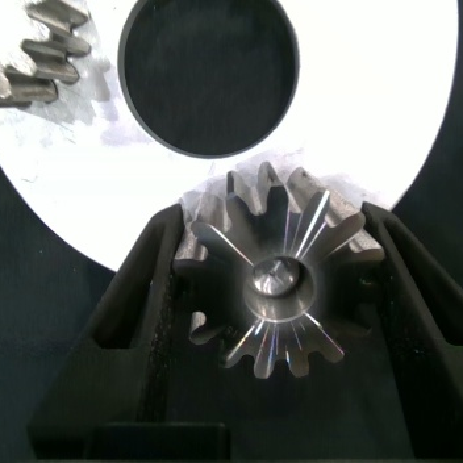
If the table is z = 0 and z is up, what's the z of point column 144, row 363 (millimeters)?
about 69 mm

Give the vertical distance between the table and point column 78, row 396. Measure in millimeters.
about 75 mm

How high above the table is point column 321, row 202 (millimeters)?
about 41 mm

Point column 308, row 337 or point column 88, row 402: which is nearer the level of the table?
point column 308, row 337

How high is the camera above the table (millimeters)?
about 131 mm

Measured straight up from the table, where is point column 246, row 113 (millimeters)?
about 0 mm

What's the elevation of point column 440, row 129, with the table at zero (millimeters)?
about 0 mm

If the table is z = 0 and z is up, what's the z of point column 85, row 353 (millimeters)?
about 67 mm

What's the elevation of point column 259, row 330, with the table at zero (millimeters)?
about 44 mm

